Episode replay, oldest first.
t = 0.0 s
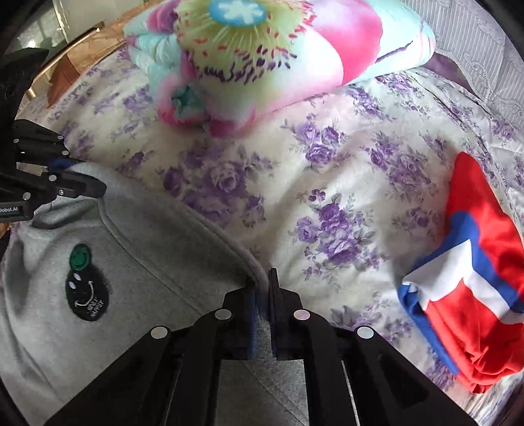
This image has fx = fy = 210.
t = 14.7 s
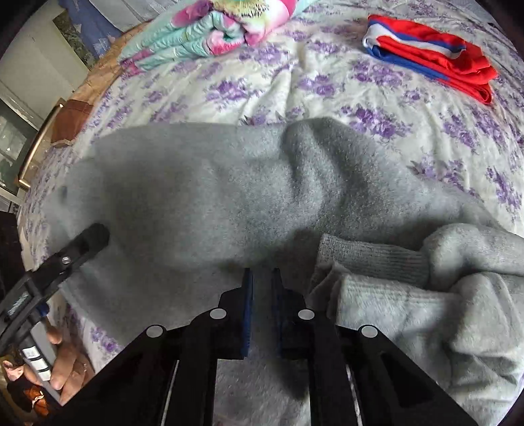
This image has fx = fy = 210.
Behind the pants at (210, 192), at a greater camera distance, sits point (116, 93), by 20.1 centimeters.
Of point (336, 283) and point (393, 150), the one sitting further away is point (393, 150).
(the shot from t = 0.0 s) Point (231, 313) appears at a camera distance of 7.6 centimeters.
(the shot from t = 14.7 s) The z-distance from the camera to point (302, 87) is 18.5 centimeters.
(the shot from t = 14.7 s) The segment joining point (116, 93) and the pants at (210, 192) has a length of 46.2 centimeters.
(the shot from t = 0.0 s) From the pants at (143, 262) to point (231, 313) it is 8.1 centimeters.
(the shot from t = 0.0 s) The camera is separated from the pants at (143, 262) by 12.0 centimeters.
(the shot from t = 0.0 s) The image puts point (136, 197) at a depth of 12.4 centimeters.
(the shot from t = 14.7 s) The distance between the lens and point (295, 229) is 12.3 centimeters.
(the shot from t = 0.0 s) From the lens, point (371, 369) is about 4.5 centimeters away.
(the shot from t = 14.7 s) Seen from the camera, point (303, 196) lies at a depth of 12.2 centimeters.
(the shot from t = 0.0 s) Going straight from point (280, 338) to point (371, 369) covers 3.7 centimeters.
